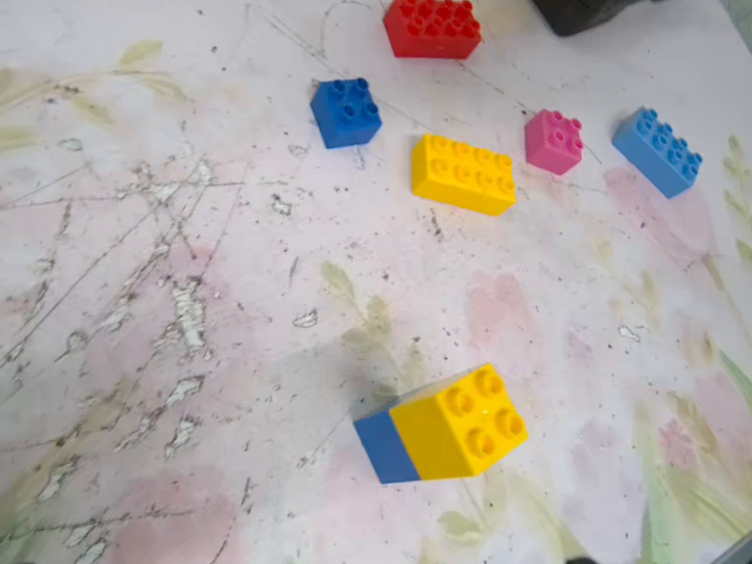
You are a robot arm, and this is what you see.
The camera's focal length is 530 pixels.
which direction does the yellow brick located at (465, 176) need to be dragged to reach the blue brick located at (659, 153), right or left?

Right.

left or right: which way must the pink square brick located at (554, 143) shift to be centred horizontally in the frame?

Left.

